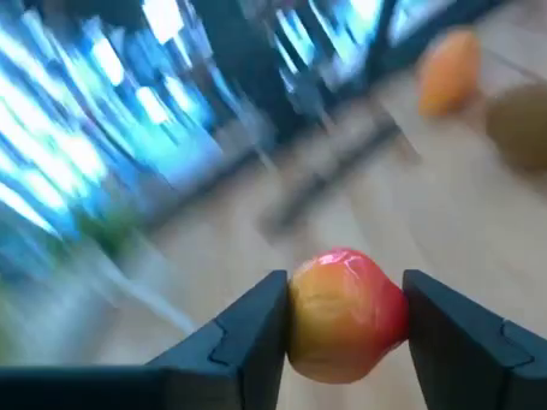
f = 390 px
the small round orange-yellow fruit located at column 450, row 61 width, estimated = 6.0 centimetres
